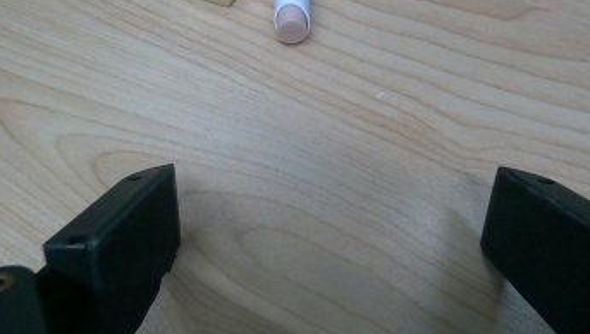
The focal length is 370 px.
(1) I'm trying to figure out if the point at (x=205, y=147) or the point at (x=506, y=31) is closer to the camera. Which?
Solution: the point at (x=205, y=147)
(2) In this picture, how far from the camera is the point at (x=370, y=16)?
Solution: 142 mm
(3) Which has the larger distance to the camera, the point at (x=191, y=117) or the point at (x=387, y=288)?
Solution: the point at (x=191, y=117)
(4) What's the distance between the point at (x=370, y=16) and the point at (x=467, y=98)?
Solution: 48 mm
